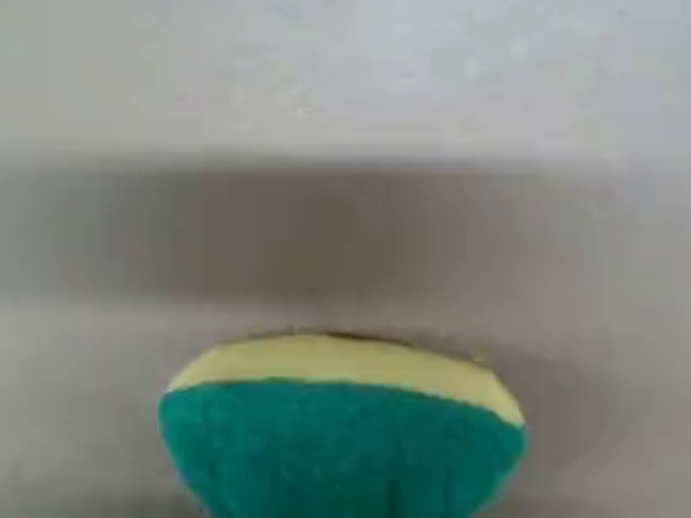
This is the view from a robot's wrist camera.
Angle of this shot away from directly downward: 10°
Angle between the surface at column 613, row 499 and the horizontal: 0°
